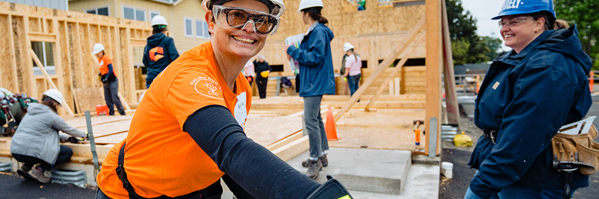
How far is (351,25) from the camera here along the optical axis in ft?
57.8

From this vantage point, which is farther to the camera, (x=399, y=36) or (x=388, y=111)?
(x=399, y=36)

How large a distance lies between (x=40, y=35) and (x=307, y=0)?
331 inches

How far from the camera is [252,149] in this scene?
90cm

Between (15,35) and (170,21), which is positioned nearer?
(15,35)

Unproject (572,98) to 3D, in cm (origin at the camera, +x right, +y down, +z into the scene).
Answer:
(138, 0, 207)

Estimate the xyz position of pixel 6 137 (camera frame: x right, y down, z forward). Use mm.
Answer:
(-5114, 659, 5978)

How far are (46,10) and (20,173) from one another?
6085 millimetres

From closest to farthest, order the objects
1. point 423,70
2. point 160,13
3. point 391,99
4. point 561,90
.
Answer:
point 561,90 < point 391,99 < point 423,70 < point 160,13

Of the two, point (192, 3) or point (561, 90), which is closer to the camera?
point (561, 90)

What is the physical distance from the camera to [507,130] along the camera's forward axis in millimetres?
2088

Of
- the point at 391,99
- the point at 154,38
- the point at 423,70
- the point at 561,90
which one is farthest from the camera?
the point at 423,70

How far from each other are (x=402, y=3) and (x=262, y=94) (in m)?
13.4

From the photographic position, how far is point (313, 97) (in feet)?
13.6

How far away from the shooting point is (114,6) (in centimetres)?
1895

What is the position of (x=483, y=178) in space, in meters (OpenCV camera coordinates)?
(1.00, 0.44, 2.17)

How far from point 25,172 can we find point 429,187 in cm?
539

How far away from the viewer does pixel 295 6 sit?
1793 centimetres

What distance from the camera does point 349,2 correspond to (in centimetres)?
1914

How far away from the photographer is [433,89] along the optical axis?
4.85 meters

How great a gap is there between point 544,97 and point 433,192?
230 cm

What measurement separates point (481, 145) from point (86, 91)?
10507mm

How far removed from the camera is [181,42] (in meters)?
22.3
